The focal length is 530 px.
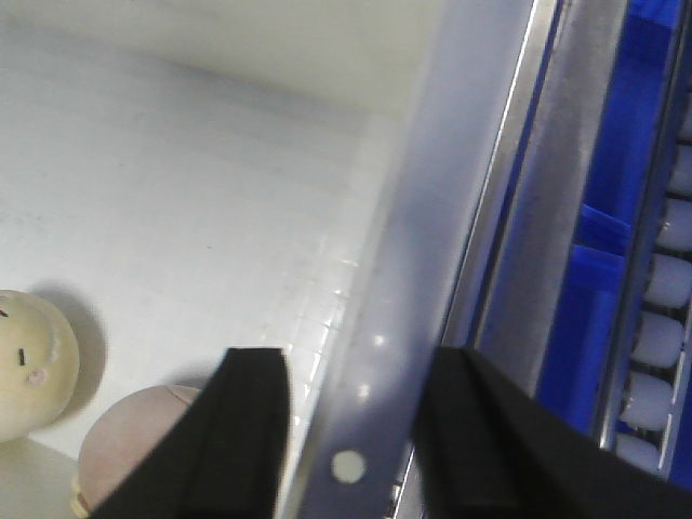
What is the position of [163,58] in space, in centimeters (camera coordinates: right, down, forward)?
(-11.9, -12.1, 35.1)

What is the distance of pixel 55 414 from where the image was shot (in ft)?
0.982

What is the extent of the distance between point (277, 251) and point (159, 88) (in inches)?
5.41

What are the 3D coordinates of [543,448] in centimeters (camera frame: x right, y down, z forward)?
(2.8, 2.9, 7.7)

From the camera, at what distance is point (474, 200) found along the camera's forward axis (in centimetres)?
9.3

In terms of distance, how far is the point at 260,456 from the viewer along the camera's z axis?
0.078 m

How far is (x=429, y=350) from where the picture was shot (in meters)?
0.092

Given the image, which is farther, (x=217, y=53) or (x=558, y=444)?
(x=217, y=53)

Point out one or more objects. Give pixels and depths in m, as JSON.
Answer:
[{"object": "cream toy", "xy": [32, 362], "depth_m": 0.265}]

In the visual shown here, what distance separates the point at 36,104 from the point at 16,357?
0.627ft

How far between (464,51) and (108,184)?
310mm

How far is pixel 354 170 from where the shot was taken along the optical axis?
1.043 ft

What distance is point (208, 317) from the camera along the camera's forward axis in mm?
323

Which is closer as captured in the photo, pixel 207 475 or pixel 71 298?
pixel 207 475

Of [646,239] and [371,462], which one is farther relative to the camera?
[646,239]

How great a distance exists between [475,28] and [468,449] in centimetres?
7.3

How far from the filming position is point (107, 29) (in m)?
0.325

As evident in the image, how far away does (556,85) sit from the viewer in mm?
310
